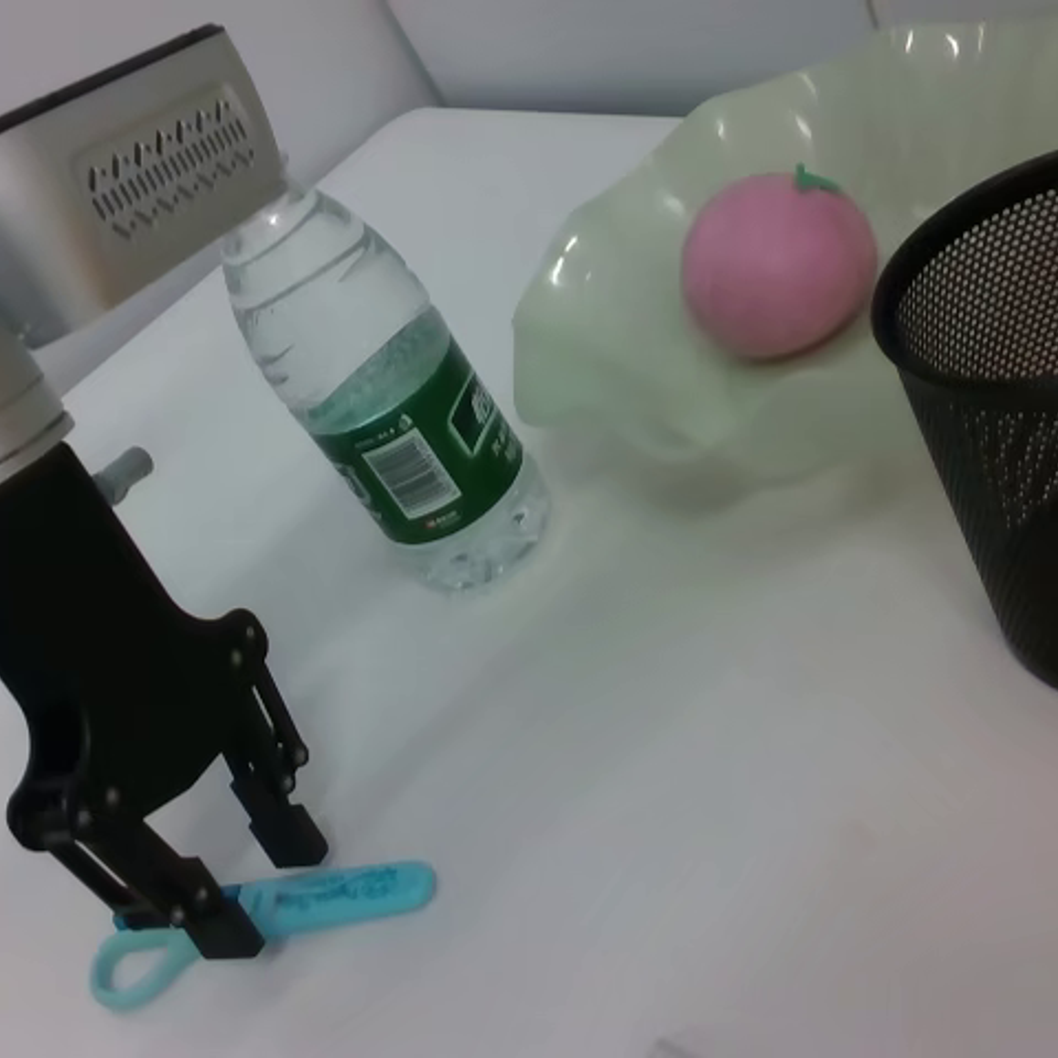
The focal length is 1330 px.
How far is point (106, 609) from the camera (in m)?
0.333
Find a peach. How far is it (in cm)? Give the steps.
Location: (779, 265)
Edges: (736, 182), (818, 345)
Apparent size = √((818 − 736)² + (345 − 182)²) = 182 px
Real size ≈ 6.3 cm
Depth = focal length × real size ÷ apparent size = 1330 × 6.3 ÷ 182 = 46.0 cm
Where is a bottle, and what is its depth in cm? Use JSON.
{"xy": [389, 408], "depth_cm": 42.7}
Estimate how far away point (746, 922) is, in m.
0.325
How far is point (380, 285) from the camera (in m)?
0.418
